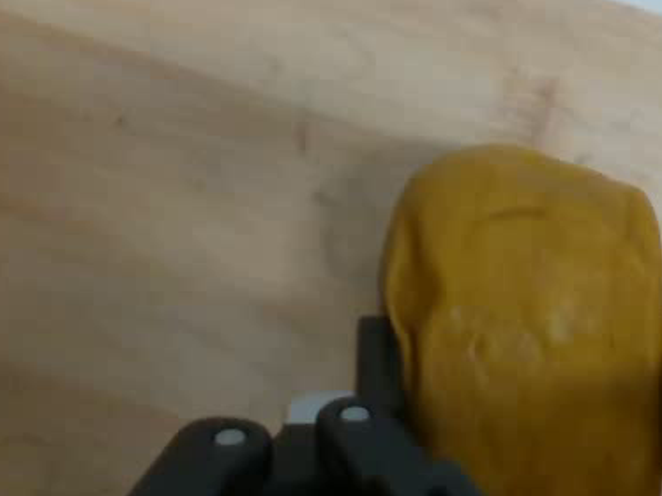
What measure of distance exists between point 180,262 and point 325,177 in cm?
3.8

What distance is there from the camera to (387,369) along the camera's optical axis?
0.555 feet

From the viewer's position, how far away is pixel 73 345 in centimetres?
23.6

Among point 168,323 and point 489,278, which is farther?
point 168,323

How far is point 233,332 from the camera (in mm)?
237

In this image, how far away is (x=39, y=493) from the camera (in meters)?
0.232

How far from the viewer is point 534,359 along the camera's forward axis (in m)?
0.167

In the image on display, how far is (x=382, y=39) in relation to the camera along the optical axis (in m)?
0.247

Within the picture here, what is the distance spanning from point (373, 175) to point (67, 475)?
9.4 centimetres

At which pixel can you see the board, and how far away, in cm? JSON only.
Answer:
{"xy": [172, 180], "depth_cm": 24.2}

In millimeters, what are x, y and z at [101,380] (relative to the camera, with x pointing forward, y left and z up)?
(235, 50, -29)

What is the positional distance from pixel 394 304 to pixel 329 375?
0.059 m

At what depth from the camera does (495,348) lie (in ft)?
0.550

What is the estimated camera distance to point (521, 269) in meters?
0.173

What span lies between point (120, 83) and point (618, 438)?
0.455 ft

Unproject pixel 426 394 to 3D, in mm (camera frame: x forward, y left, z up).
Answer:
(169, -15, -23)

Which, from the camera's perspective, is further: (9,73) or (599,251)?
(9,73)
